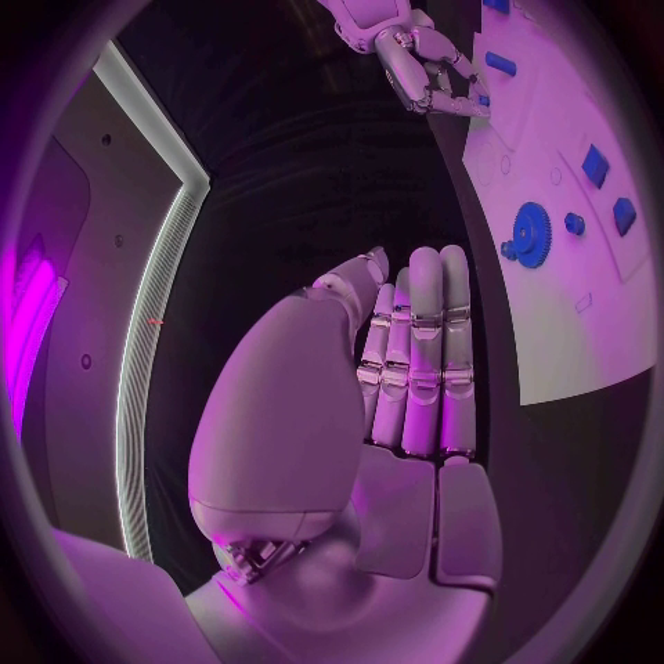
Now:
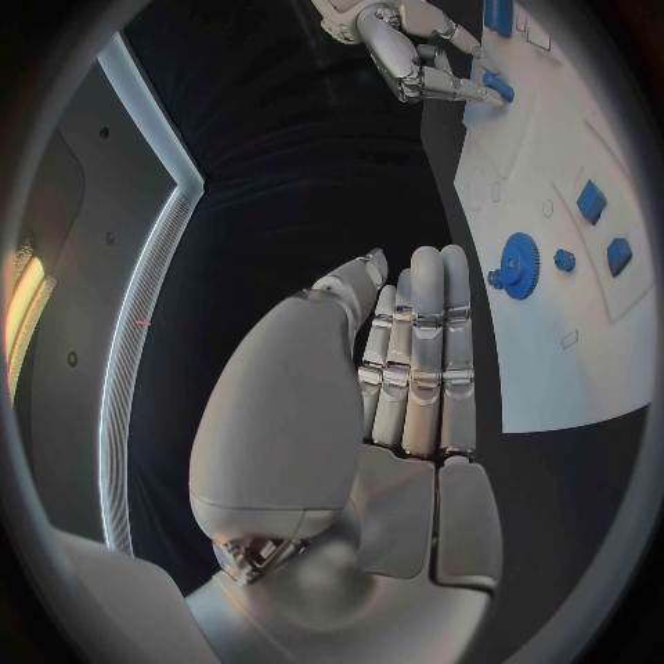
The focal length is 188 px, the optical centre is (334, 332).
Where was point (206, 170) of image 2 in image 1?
[211, 167]
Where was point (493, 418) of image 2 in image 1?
[511, 391]
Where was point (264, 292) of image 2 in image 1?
[276, 281]
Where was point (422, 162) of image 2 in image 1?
[429, 143]
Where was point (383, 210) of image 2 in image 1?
[392, 193]
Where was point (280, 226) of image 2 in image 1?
[288, 215]
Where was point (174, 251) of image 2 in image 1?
[184, 248]
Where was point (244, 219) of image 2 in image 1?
[252, 211]
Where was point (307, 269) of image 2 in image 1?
[317, 255]
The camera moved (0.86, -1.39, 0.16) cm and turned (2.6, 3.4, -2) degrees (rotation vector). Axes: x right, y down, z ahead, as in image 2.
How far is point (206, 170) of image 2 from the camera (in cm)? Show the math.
In image 1: (211, 167)
Lens distortion: too large to triangulate
Depth by eye ≈ 122.8 cm
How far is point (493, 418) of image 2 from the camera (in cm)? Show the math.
In image 1: (511, 391)
Lens distortion: too large to triangulate
Depth by eye ≈ 20.4 cm
